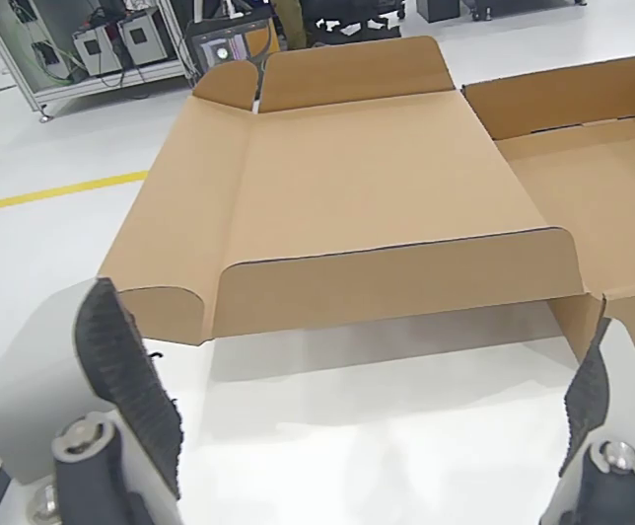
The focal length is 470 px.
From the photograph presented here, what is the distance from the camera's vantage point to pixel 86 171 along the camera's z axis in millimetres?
2405

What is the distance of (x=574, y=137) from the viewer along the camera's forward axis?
1.607 ft

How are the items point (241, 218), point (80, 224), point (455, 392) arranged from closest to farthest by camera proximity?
point (455, 392)
point (241, 218)
point (80, 224)

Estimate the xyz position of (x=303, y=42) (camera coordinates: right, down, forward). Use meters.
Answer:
(-0.087, -1.384, 3.091)

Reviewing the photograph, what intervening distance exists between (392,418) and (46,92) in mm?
3540

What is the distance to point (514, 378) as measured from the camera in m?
0.28

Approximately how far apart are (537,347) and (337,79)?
0.32 meters

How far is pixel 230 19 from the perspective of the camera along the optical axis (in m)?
2.81

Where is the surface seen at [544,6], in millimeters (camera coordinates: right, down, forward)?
(1565, -1774, 3210)

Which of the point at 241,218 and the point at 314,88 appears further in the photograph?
the point at 314,88

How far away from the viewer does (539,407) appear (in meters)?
0.26

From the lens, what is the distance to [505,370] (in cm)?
28.8

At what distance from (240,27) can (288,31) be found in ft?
1.09

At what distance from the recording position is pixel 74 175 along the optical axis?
2.42m

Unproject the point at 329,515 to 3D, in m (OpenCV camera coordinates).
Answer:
(0.006, 0.137, 0.244)

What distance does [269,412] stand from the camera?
305mm

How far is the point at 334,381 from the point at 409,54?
1.066 feet

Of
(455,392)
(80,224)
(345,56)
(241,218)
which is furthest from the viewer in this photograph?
(80,224)

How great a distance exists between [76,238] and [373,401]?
6.290 feet

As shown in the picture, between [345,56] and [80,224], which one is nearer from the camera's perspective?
[345,56]

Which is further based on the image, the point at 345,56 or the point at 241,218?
the point at 345,56

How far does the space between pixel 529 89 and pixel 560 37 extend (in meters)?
2.80

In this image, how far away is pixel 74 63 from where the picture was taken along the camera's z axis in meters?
3.17
